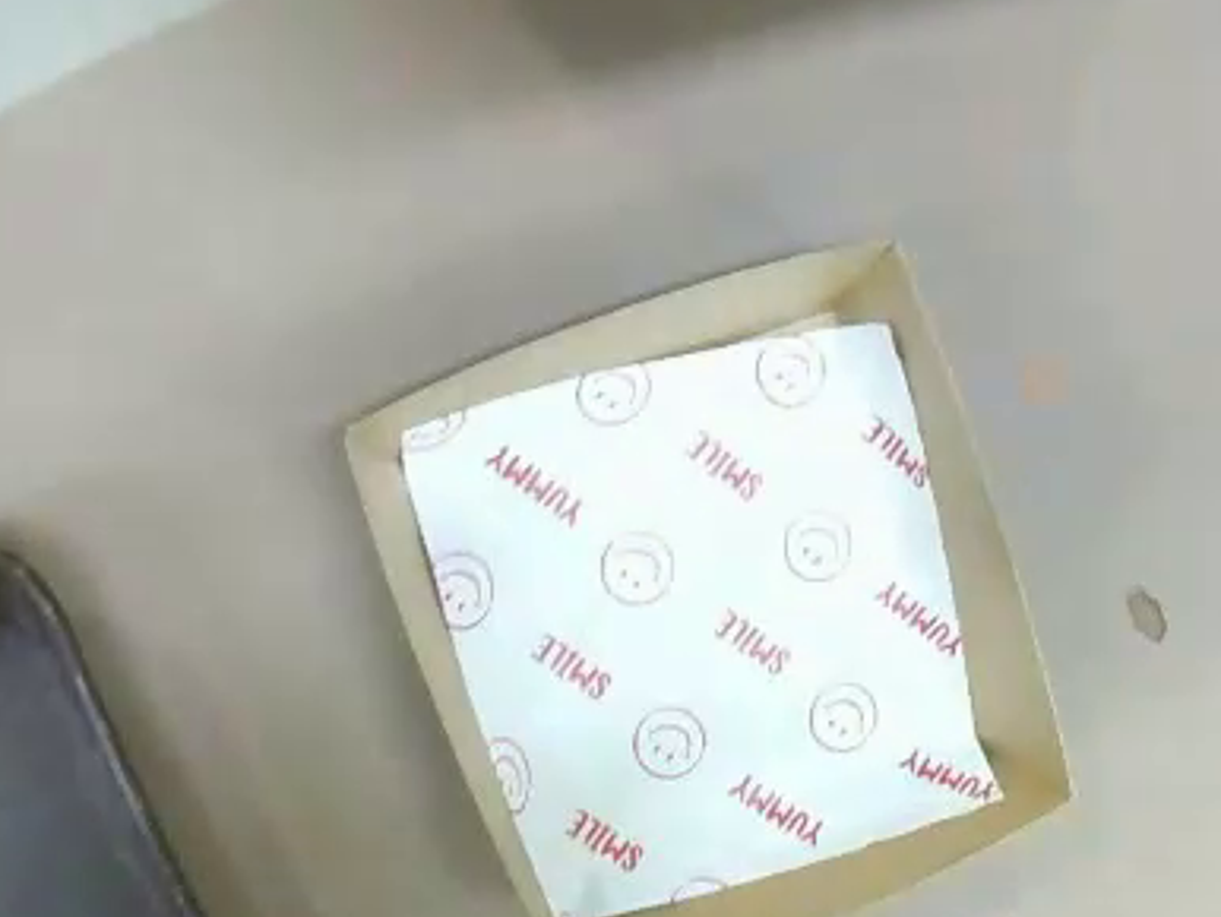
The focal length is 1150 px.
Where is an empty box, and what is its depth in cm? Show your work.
Location: (710, 618)
Endpoints: (445, 720), (991, 518)
Apparent size = sqrt((991 - 445)^2 + (720 - 518)^2) = 582 px
True size: about 13.5 cm
Depth = focal length * true size / apparent size = 1150 * 13.5 / 582 = 26.7 cm
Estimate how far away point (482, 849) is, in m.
0.274
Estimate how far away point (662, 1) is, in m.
0.258
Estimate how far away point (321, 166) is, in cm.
24.8
